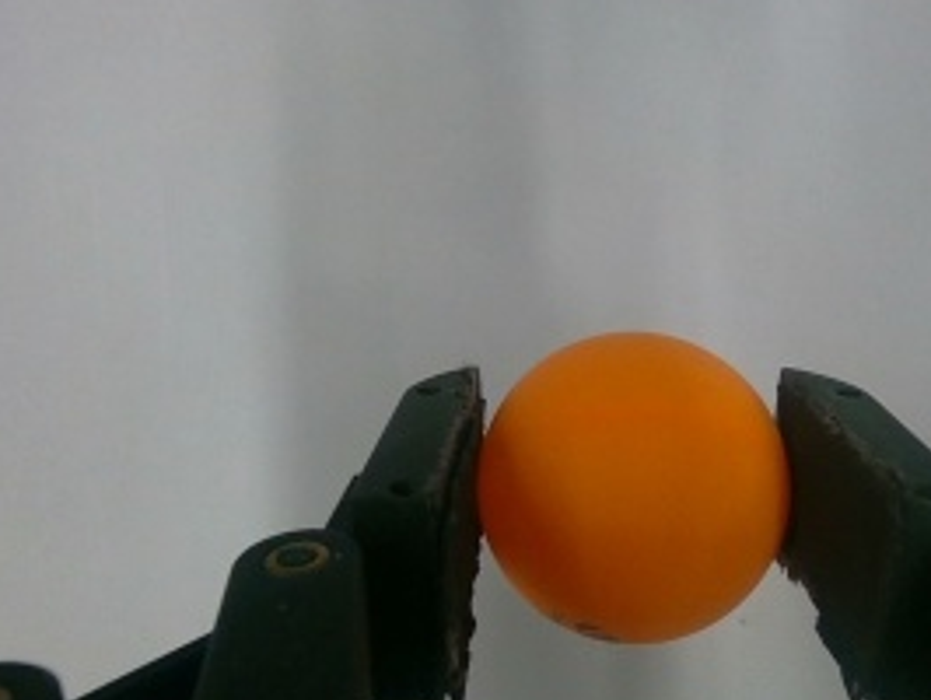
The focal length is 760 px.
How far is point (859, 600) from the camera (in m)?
0.071
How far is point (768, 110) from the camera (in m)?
0.179
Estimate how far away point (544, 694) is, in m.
0.195
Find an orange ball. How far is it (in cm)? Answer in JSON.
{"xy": [631, 477], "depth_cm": 7.7}
